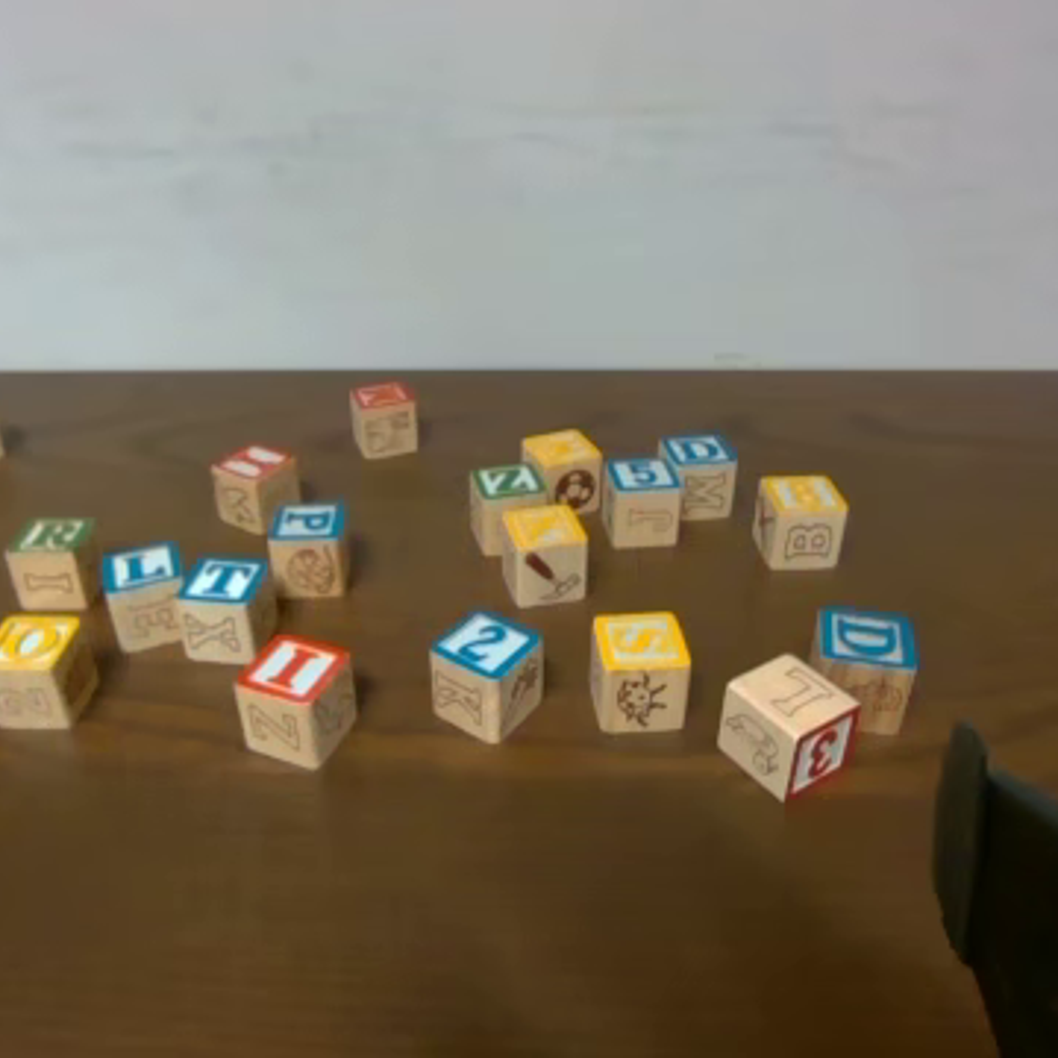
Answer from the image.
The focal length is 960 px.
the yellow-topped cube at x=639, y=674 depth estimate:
0.322 meters.
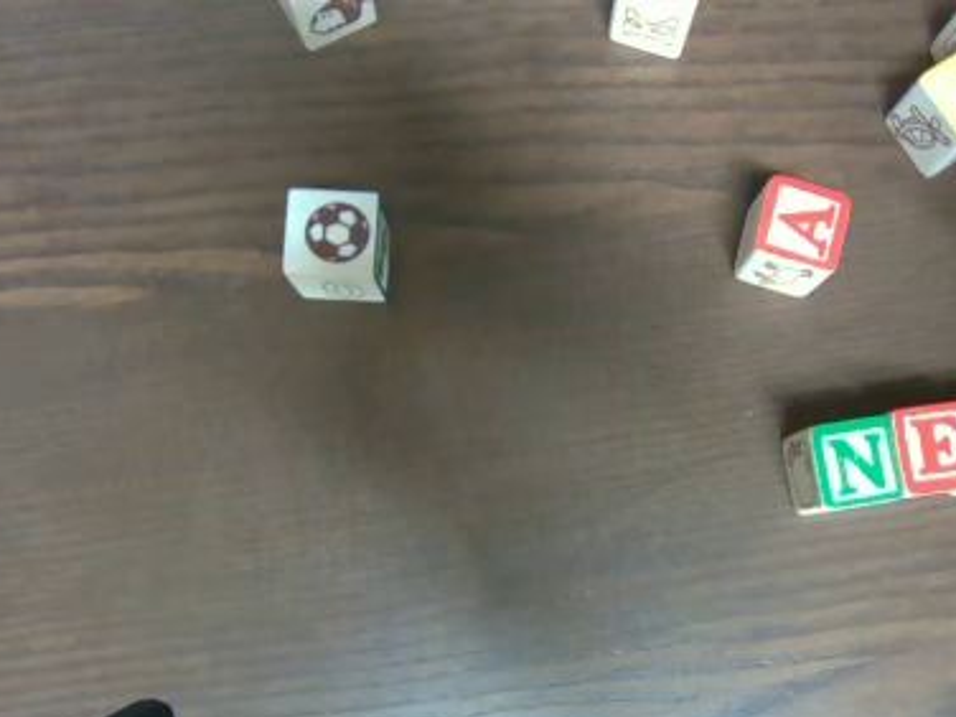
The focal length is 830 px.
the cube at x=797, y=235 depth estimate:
0.287 meters.
